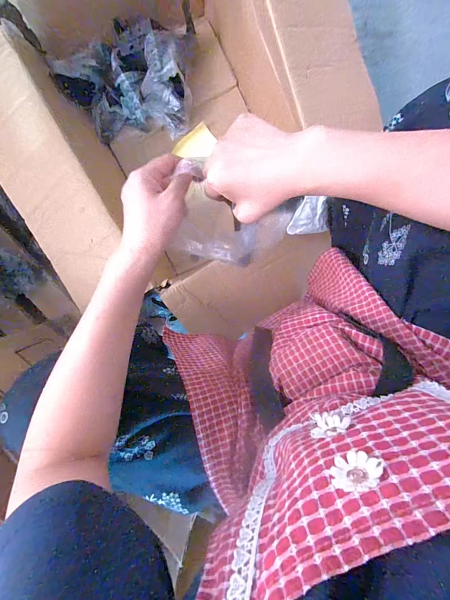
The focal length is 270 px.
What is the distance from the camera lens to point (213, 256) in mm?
310

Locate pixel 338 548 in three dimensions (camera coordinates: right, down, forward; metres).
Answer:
(0.054, 0.119, 0.128)

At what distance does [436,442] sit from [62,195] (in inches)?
24.37

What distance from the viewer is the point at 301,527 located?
0.142 meters

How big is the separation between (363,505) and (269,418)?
8.17 inches

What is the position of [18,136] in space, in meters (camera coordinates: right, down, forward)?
(-0.376, -0.298, 0.487)

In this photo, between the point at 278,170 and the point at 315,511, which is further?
the point at 278,170

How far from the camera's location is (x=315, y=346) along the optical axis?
0.329m

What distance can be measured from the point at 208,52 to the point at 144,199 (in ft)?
2.007

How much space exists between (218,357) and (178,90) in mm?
598

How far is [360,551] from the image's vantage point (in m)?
0.123

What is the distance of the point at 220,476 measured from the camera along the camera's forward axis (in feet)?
1.079

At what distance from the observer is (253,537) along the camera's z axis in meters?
0.168

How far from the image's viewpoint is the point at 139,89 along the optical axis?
0.619 m

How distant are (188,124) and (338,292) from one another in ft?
1.836

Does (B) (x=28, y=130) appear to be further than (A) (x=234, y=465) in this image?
Yes

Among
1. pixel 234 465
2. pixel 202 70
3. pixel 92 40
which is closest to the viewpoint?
pixel 234 465

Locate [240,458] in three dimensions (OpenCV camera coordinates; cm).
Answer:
(1.9, 19.5, 32.8)

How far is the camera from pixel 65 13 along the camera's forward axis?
20.54 inches

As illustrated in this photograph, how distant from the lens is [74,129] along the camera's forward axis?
609mm

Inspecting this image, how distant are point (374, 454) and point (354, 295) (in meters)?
0.255

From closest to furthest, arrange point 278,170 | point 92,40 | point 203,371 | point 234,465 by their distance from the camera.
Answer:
point 278,170, point 234,465, point 203,371, point 92,40

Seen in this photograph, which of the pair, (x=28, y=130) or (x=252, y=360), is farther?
(x=28, y=130)
